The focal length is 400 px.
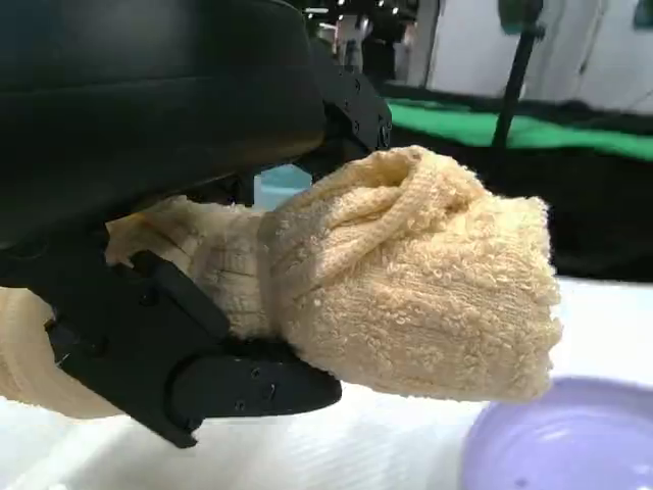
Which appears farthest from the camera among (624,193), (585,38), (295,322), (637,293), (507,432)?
(585,38)

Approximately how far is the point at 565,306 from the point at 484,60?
1.676 m

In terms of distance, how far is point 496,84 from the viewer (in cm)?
173.9

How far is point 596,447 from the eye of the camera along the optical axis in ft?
0.709

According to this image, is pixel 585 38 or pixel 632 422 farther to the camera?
pixel 585 38

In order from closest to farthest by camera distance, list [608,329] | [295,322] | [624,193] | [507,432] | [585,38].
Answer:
[295,322] → [507,432] → [608,329] → [624,193] → [585,38]

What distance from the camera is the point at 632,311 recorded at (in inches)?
14.68

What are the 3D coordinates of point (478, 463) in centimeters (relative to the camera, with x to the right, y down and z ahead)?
(7.1, 10.6, 19.3)

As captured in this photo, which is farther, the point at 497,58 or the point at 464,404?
the point at 497,58

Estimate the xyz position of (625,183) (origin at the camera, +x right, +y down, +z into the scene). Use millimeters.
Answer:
(499, -108, 673)

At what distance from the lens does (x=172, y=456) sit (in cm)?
20.1

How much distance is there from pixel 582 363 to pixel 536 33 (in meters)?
0.574

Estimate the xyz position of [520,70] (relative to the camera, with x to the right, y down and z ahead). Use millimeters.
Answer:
(322, -300, 678)

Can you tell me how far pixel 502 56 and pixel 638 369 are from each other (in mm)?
1743

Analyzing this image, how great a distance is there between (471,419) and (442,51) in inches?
75.49

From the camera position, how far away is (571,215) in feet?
2.381

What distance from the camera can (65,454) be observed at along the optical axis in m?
0.197

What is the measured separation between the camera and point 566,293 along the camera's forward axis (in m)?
0.400

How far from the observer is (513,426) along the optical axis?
0.723 ft

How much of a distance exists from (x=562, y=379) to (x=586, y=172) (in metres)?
0.595

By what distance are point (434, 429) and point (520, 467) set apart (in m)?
0.046

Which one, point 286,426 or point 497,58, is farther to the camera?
point 497,58

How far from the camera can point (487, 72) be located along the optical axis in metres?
1.742
